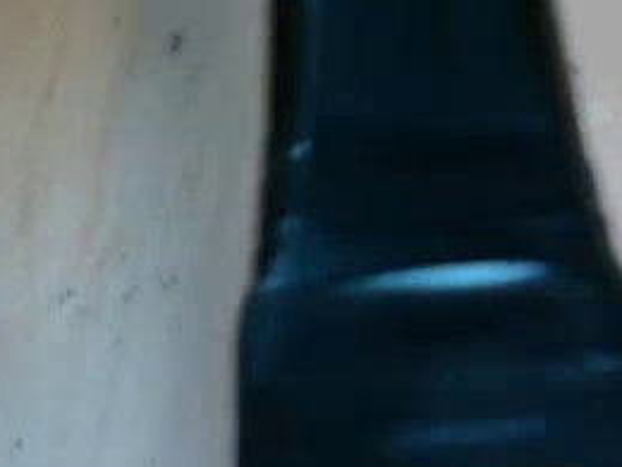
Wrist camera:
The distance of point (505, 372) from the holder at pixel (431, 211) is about 16 millimeters.
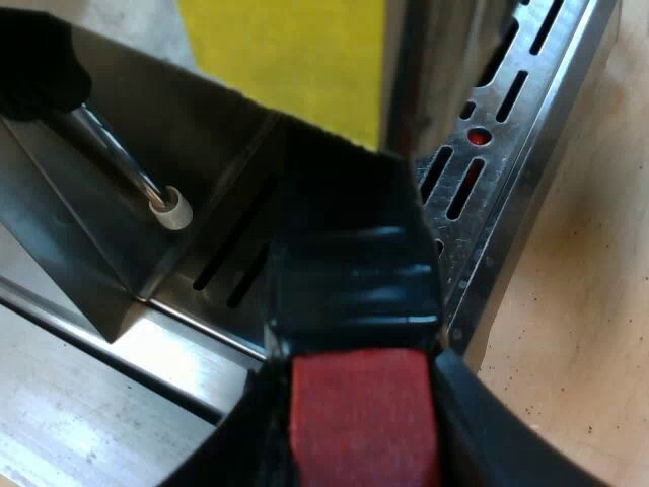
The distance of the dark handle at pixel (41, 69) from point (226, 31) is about 94 millimeters.
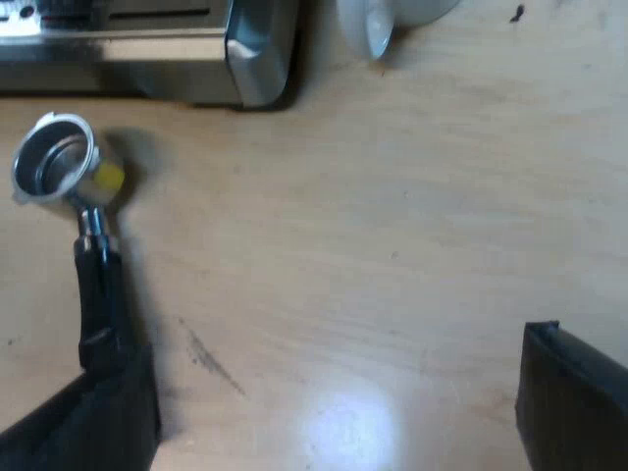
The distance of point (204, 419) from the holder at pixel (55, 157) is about 189 millimeters.
